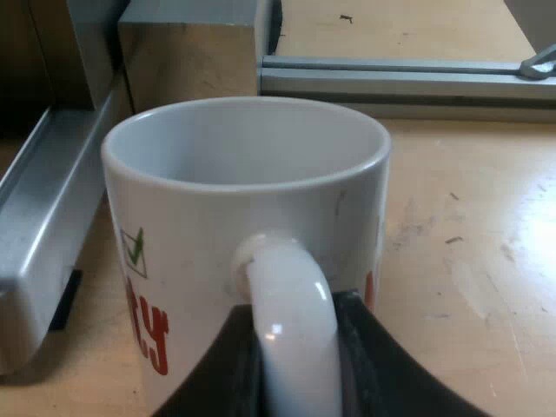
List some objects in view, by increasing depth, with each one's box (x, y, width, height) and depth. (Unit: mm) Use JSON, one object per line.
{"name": "metal block", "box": [0, 76, 131, 298], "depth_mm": 230}
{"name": "metal block", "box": [29, 0, 100, 109], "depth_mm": 260}
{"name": "metal block", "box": [118, 0, 154, 111], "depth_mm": 302}
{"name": "silver metal rail", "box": [261, 56, 295, 66], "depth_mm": 356}

